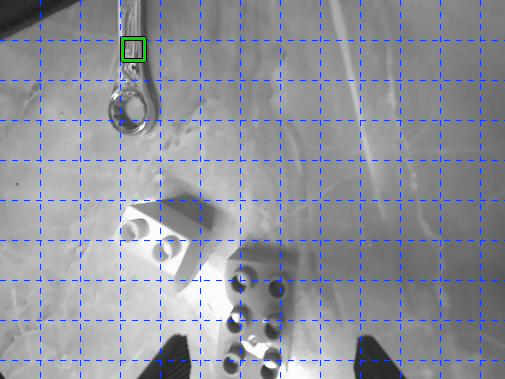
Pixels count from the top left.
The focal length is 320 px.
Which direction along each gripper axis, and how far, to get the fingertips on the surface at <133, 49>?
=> Left 7.1 cm, up 6.6 cm, forward 10.8 cm.
